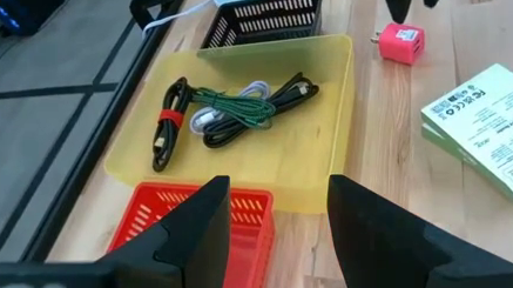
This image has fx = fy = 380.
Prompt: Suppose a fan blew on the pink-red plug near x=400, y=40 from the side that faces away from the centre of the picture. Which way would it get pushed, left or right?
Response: left

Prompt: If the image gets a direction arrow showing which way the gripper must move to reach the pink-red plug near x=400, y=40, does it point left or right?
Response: right

